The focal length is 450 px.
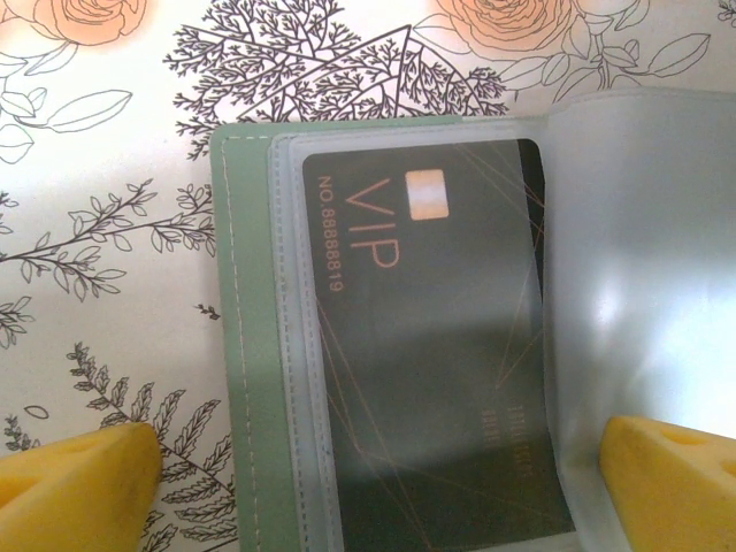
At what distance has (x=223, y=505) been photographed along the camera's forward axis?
95 mm

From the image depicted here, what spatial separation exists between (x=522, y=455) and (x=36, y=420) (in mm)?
104

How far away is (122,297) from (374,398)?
0.201 feet

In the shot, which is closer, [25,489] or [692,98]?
[25,489]

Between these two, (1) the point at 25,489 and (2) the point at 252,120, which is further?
(2) the point at 252,120

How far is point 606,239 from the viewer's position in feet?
0.315

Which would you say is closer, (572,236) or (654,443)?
(654,443)

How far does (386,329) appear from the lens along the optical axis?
0.094 m

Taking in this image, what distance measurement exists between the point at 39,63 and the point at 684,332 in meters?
0.162

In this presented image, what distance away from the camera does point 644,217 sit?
0.096 meters

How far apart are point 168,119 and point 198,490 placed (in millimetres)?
86

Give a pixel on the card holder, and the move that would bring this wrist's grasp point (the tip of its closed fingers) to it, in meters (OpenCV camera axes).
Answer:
(247, 345), offset (-0.027, -0.020, -0.001)

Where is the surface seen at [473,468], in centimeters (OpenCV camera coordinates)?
(2.1, 3.9, 9.2)

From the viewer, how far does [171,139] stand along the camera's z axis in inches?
4.21

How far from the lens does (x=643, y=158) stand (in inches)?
3.84

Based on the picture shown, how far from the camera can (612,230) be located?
0.096m

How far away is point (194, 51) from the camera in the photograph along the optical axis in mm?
111

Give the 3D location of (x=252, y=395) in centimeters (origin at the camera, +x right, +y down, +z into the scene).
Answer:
(-2.4, 2.4, 9.1)
